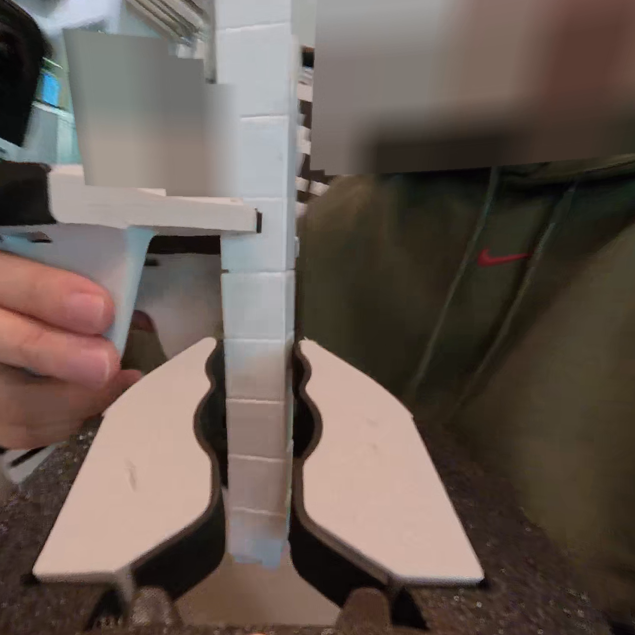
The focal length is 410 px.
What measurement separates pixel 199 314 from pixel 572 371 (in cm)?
24.7

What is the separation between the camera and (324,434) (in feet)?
0.284

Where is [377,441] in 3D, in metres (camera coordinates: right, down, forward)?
(0.012, 0.027, 0.086)

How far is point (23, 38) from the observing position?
17.4cm

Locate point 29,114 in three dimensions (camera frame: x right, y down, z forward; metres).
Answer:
(-0.132, -0.090, 0.187)

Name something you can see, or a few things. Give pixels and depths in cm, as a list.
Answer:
- long white segmented bar (256, 259): 11.9 cm

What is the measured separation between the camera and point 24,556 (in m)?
0.053

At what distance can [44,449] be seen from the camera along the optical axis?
160 mm

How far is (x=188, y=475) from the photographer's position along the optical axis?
72mm

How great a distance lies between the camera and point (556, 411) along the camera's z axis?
284mm

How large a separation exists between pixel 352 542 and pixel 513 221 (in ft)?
1.079

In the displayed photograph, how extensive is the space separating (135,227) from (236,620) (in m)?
0.200

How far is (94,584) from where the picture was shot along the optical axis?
0.051 m

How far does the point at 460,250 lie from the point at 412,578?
32.4cm

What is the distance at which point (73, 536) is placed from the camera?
0.058 m
